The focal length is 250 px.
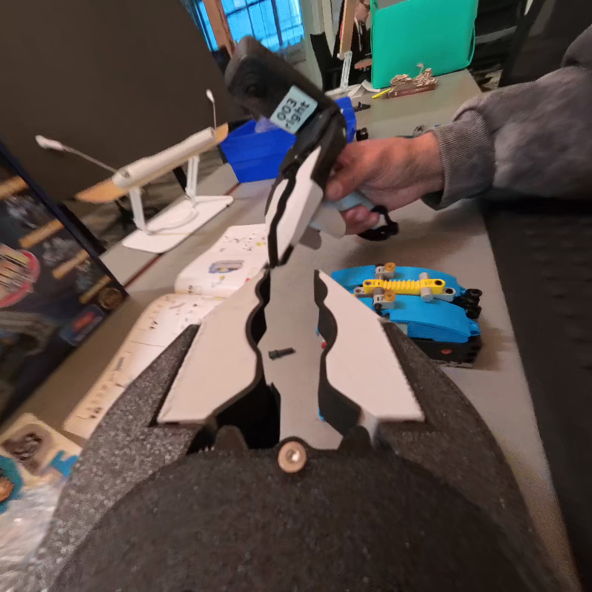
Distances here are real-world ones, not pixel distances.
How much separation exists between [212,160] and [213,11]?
1724 mm

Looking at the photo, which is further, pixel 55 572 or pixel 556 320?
pixel 556 320

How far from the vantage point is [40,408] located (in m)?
0.266

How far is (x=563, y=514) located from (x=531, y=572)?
148mm

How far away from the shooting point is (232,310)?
0.100 metres

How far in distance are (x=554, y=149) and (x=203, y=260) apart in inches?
16.57

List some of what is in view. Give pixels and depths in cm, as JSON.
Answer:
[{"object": "blue brick assembly", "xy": [426, 315], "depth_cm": 17.1}, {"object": "green bag", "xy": [419, 38], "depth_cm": 103.5}, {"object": "dark printed box", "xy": [48, 272], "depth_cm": 28.6}, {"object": "blue bin", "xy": [256, 154], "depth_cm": 58.1}, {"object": "yellow toothed bar", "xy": [403, 283], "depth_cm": 18.7}, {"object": "model", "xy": [168, 157], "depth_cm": 41.0}]

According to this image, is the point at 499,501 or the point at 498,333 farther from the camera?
the point at 498,333

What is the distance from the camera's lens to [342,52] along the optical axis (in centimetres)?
128.9

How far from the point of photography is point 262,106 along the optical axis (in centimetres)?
23.0

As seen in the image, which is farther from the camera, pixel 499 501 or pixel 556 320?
pixel 556 320

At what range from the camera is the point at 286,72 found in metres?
0.209

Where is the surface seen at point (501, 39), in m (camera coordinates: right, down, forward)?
(1.921, -2.397, 2.322)

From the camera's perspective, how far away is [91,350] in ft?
1.032

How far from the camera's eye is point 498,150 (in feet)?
0.834

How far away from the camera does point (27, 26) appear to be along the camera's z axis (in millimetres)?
316

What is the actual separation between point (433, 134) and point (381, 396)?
30.6 cm

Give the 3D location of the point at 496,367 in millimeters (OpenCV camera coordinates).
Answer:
(151, 54, 187)
